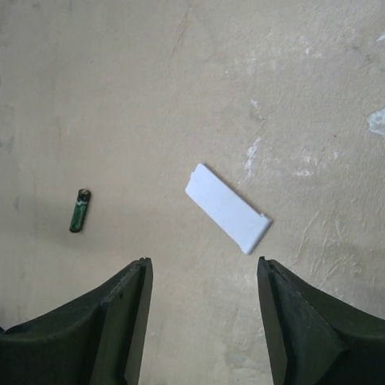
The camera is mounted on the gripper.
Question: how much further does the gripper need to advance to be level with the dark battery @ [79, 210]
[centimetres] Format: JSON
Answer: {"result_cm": 12.3}

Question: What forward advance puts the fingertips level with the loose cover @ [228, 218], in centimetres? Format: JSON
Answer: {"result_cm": 5.4}

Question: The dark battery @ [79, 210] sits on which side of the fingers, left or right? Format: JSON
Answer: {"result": "left"}

